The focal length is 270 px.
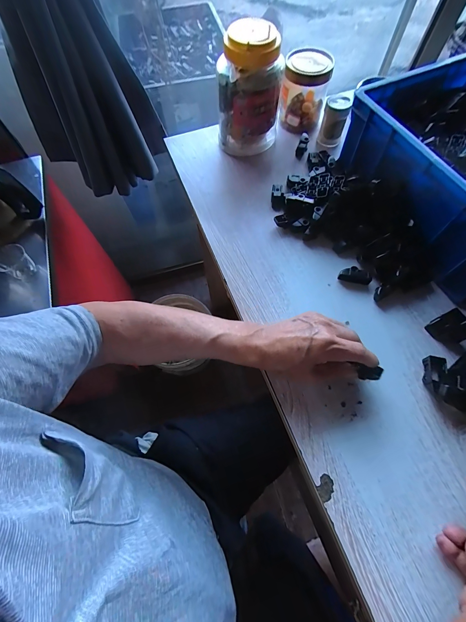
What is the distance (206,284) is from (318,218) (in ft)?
2.929

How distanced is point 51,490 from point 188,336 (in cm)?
19.1

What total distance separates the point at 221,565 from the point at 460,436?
32.8 cm

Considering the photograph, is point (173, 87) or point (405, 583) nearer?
point (405, 583)

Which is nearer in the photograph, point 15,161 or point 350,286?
point 350,286

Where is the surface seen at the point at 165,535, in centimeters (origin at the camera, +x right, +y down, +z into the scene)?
(-7.2, 23.8, 29.2)

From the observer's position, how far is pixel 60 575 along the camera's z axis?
185 mm

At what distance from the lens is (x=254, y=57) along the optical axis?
41.5 cm

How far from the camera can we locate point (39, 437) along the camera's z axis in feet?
0.841

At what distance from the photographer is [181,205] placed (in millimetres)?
1050

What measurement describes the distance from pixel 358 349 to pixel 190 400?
33.11 inches

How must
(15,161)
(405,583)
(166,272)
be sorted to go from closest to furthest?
(405,583) → (15,161) → (166,272)

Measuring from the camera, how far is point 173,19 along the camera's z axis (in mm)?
1113

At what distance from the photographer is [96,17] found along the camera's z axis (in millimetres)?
372

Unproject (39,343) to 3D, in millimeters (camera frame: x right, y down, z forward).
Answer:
(-193, 32, 273)

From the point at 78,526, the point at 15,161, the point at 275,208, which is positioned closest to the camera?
the point at 78,526

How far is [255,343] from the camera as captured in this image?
33.6 cm

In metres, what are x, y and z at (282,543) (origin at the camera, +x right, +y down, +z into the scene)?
(0.127, 0.594, 0.703)

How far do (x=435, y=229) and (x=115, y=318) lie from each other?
0.448 metres

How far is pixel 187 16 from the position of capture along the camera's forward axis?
1.153 metres

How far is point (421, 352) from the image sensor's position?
14.79 inches

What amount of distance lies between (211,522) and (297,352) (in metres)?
0.264
